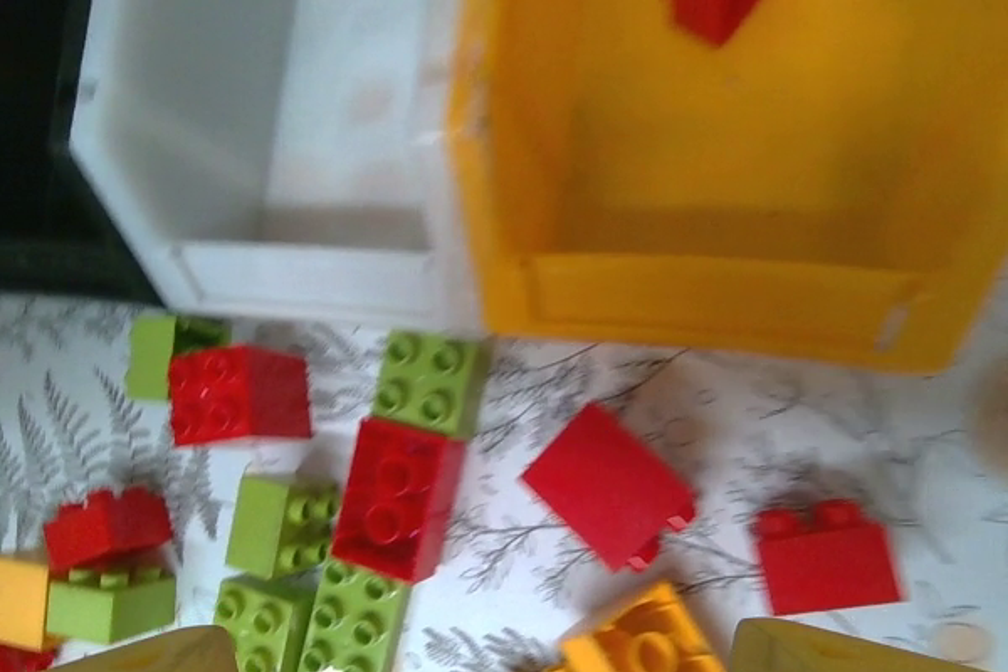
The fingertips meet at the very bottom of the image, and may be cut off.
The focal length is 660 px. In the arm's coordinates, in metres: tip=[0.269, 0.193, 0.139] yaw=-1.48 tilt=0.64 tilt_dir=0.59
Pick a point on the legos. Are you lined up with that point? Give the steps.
Legos: pixel (395, 496)
Spot straight below the gripper: (595, 567)
Gap right in the image ≈ -0.066 m
Gap up in the image ≈ 0.020 m
Image right, in the arm's axes = (cos(yaw), sin(yaw)) = (cos(-1.48), sin(-1.48)) = (0.091, -0.996)
Image up, in the arm's axes = (-sin(yaw), cos(yaw)) = (0.996, 0.091)
Move = gap right × image right + gap up × image up = -0.066 × (0.091, -0.996) + 0.020 × (0.996, 0.091) = (0.014, 0.068) m
New position = tip + move = (0.269, 0.193) + (0.014, 0.068) = (0.283, 0.261) m
Distance to move = √(0.014² + 0.068²) = 0.069 m
Lined up (within 0.02 m)? 0.069 ≥ 0.02, so no
